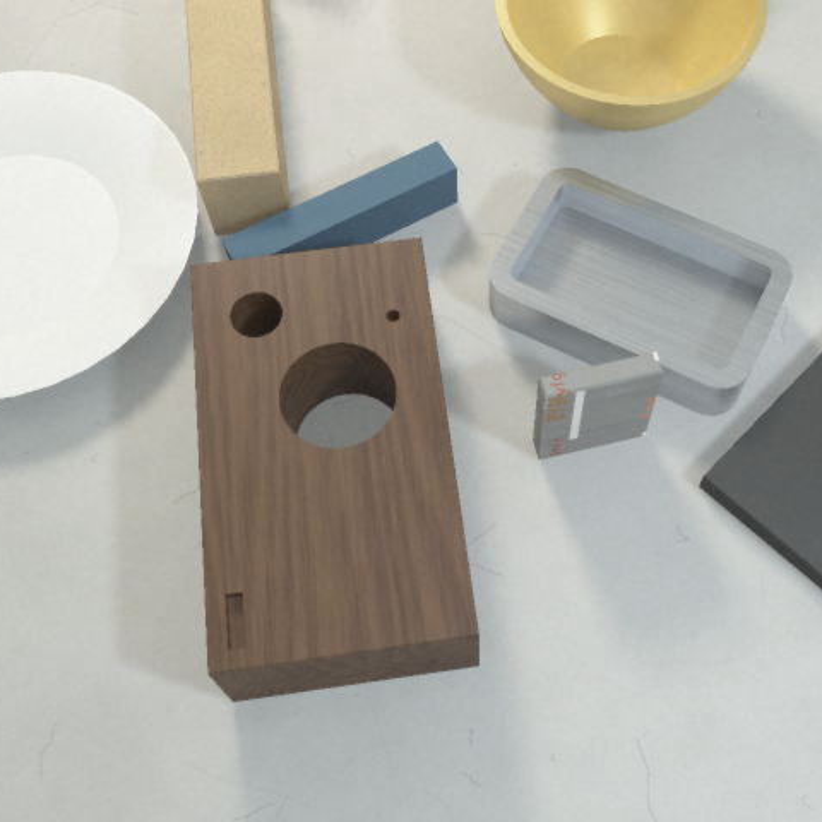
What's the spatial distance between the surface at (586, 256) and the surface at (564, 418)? 8.8 centimeters
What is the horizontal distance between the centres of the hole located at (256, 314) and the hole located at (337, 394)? 4.4 centimeters
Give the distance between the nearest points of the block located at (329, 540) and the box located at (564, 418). 3.2 centimeters
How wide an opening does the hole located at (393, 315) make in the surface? 0.5 centimeters
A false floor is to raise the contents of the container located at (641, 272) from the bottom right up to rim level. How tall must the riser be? 1.5 centimeters
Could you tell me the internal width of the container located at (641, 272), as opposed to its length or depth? 5.0 centimeters
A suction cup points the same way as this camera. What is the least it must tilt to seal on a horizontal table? 26°
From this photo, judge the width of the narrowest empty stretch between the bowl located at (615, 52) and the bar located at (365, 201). 4.3 centimeters
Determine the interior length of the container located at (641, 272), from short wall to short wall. 8.9 centimeters
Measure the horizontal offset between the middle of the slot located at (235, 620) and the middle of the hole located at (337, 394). 8.4 centimeters
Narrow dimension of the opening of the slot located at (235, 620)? 0.5 centimeters
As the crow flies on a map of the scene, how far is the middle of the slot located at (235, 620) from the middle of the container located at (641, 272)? 19.6 centimeters
